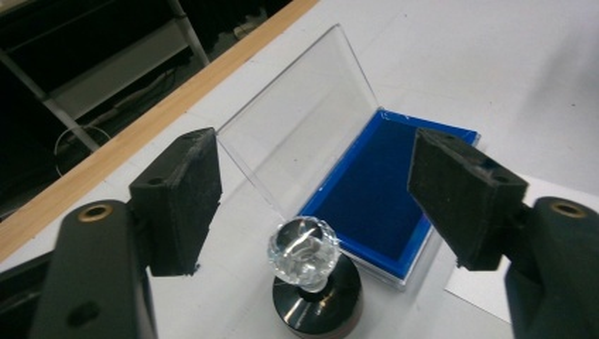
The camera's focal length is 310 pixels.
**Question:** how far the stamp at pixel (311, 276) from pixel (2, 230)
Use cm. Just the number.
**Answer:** 37.9

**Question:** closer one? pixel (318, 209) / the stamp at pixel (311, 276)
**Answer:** stamp at pixel (311, 276)

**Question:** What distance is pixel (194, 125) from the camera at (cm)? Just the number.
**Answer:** 36.1

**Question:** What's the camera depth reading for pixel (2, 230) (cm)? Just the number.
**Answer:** 33.0

